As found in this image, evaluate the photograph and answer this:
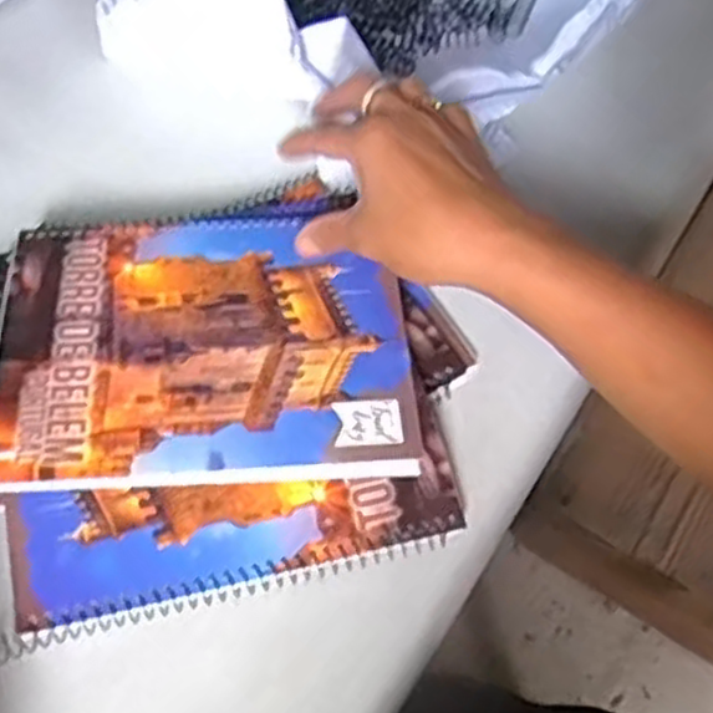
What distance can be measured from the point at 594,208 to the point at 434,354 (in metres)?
0.15

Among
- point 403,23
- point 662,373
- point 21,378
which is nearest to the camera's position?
point 662,373

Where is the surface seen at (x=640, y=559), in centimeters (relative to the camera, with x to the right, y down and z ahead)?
(32.6, 23.3, 108.9)

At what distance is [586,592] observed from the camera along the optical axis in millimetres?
1217

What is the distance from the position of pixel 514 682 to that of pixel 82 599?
0.88 metres

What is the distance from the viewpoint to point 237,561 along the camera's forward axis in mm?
391

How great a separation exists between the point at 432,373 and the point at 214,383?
0.355 ft

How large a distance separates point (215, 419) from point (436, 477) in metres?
0.10

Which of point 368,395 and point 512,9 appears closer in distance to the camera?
point 368,395

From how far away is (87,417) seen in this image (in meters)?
0.41

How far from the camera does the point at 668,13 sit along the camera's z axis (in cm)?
64.6

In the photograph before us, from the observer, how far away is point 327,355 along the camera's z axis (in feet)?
1.41

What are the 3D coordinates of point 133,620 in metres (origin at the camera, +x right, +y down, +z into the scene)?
(-0.094, 0.110, 0.380)

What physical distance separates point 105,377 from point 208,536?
0.09 meters

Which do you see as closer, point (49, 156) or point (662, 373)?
point (662, 373)

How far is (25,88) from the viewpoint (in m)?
0.56

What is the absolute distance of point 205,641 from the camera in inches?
14.94

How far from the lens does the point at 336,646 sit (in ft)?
1.28

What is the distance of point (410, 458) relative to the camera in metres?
0.41

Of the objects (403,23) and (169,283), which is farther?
(403,23)

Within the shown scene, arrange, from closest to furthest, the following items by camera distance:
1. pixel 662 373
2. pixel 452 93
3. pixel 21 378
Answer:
pixel 662 373
pixel 21 378
pixel 452 93

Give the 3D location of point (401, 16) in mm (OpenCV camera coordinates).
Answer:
(29, -222, 581)

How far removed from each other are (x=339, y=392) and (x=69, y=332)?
13.5cm
